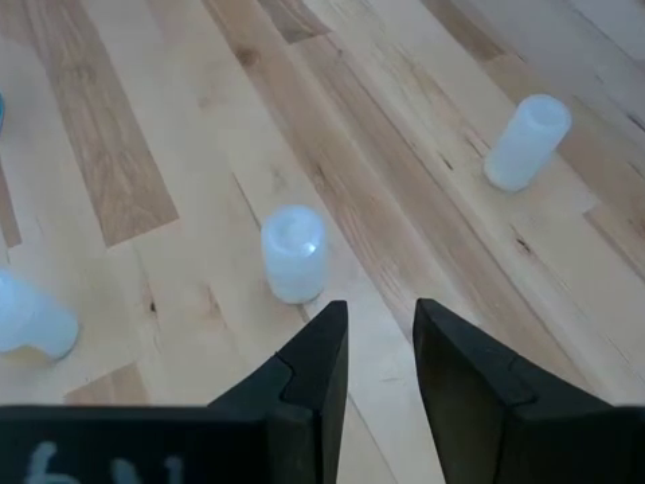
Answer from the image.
required jaw opening for the small translucent pale bluish-white bottle at pixel <292, 229>: 3.1 cm
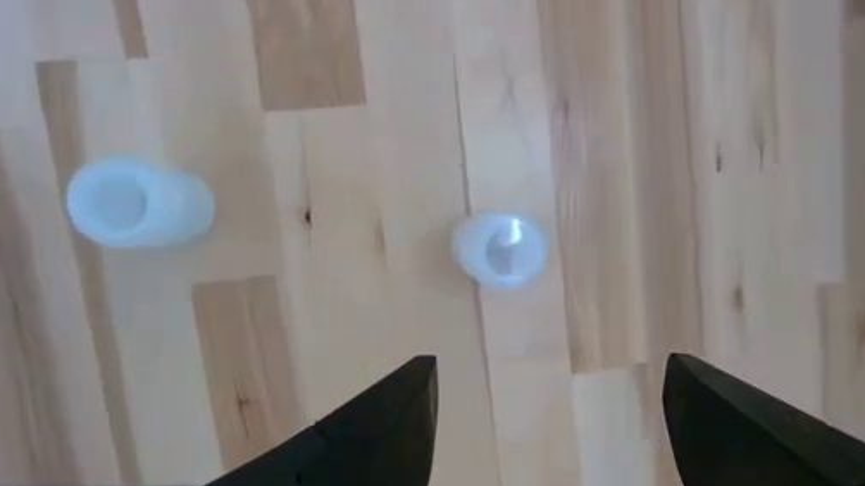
required jaw opening for the white bottle at pixel <140, 205>: 3.1 cm
